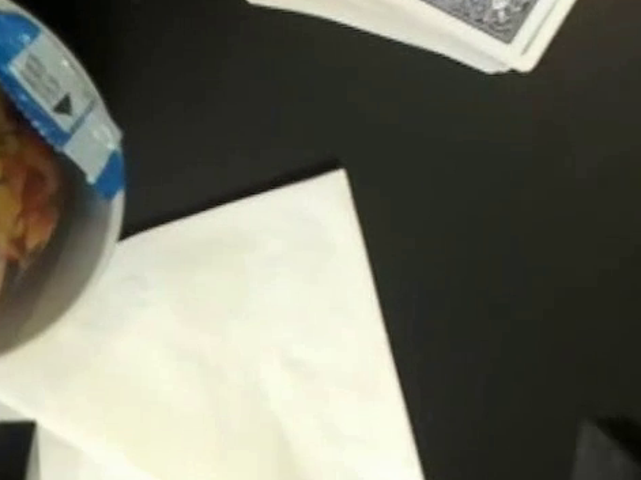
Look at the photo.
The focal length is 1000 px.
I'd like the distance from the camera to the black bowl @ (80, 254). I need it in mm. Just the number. 270
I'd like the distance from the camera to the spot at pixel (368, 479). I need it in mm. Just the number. 391
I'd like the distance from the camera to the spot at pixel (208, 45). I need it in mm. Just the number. 316
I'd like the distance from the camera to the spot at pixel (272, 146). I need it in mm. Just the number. 333
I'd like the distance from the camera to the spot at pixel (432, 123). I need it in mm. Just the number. 340
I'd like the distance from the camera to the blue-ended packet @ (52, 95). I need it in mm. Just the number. 224
